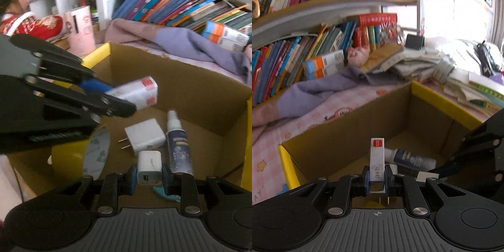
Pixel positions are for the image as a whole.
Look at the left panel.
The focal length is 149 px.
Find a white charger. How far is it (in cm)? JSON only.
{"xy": [149, 166], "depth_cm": 13.0}
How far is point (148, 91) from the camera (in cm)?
14.7
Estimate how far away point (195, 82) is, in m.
0.192
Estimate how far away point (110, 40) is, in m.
0.429
